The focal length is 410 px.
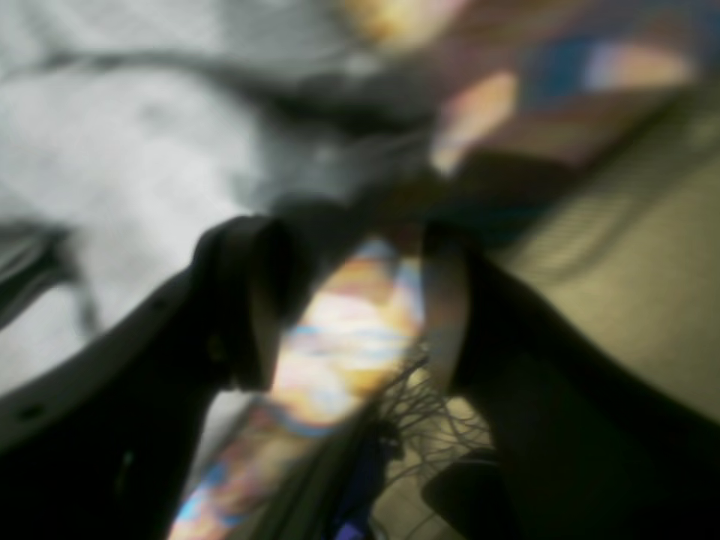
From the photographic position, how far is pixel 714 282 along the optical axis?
0.091 m

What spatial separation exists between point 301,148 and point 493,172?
0.050 m

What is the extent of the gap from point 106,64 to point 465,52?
0.107 m

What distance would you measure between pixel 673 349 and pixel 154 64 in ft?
0.515

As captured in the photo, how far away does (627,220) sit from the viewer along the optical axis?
3.65 inches

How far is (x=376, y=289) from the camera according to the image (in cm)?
12.3

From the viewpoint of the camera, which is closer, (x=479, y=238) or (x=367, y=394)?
(x=479, y=238)

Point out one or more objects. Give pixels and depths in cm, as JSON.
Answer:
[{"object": "T-shirt", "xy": [91, 149], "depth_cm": 13.6}]

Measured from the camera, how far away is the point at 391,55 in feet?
0.317

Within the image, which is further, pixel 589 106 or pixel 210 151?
pixel 210 151

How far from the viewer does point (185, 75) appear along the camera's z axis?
116 millimetres

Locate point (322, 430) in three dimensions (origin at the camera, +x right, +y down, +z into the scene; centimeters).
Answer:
(-1.4, 6.0, 15.3)

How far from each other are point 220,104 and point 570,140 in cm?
9.1

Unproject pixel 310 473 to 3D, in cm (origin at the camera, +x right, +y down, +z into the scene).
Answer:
(-2.0, 8.1, 16.2)

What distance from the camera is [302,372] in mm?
153

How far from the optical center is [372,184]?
0.109 m

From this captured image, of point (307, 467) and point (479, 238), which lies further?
point (307, 467)

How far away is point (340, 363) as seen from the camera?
5.70 inches
